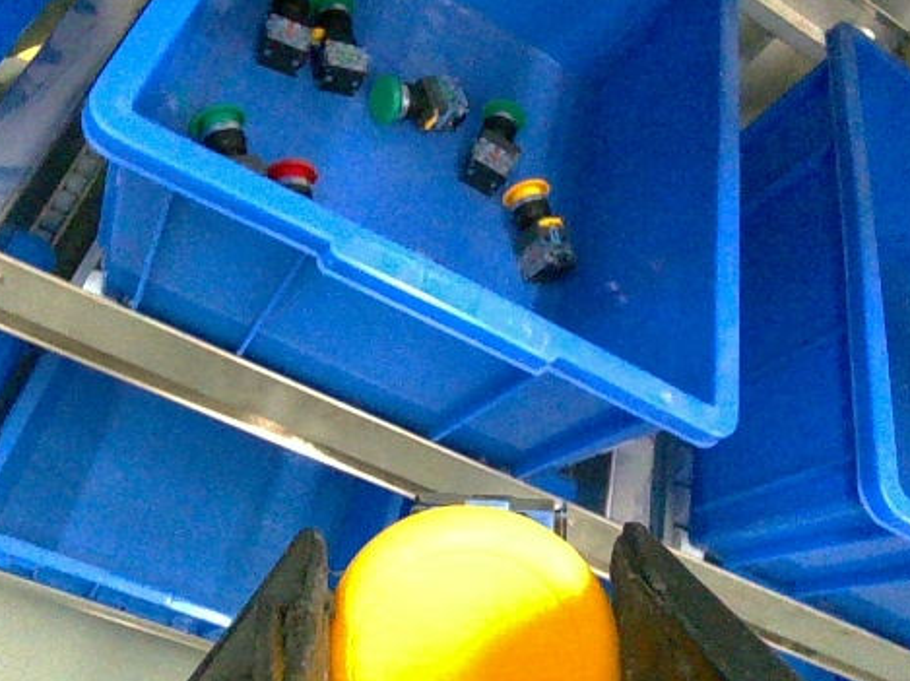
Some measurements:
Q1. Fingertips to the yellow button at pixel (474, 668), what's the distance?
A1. About 1.7 cm straight-line.

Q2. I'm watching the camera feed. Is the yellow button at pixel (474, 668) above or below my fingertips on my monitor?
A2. In the image, the yellow button at pixel (474, 668) is below the fingertips.

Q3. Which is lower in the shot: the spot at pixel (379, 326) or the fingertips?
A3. The fingertips are lower in the shot.

